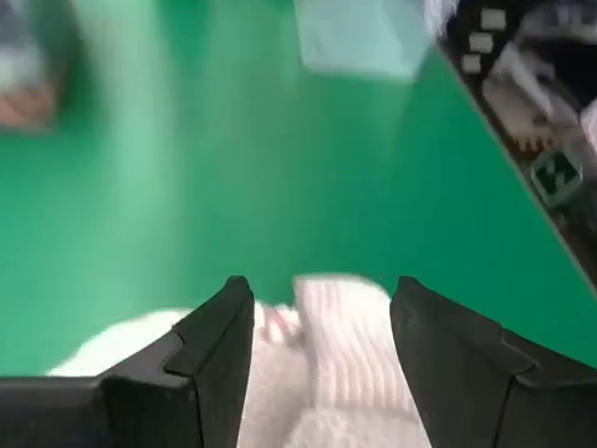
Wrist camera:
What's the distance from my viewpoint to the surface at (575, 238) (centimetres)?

It's roughly 38.5 cm from the lens.

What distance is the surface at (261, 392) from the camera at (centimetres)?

The depth is 18.6 cm.

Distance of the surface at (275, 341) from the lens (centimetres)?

Estimated at 20.7 cm.

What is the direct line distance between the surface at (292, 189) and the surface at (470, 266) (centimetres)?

It comes to 16.9 cm.

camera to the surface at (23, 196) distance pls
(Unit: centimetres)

Somewhere near 31.7 cm.

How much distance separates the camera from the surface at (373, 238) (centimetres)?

That's 35.2 cm.

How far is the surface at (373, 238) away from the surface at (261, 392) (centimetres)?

Best guess: 19.7 cm.

